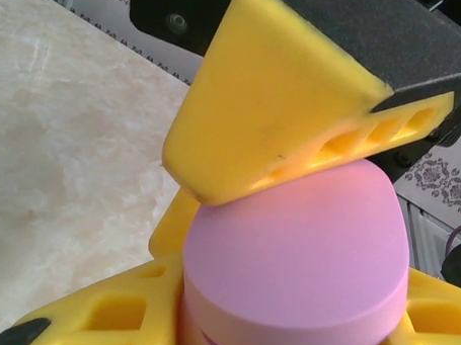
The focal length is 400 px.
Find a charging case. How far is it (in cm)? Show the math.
Pixel: (299, 243)
Edges: (186, 310), (407, 246)
Apparent size = sqrt((407 - 186)**2 + (310 - 246)**2) = 230 px
Actual size ~ 3.9 cm
Distance = focal length * actual size / apparent size = 400 * 3.9 / 230 = 6.8 cm
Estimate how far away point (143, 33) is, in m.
0.757
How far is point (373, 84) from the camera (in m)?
0.067
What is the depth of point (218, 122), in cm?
7.2
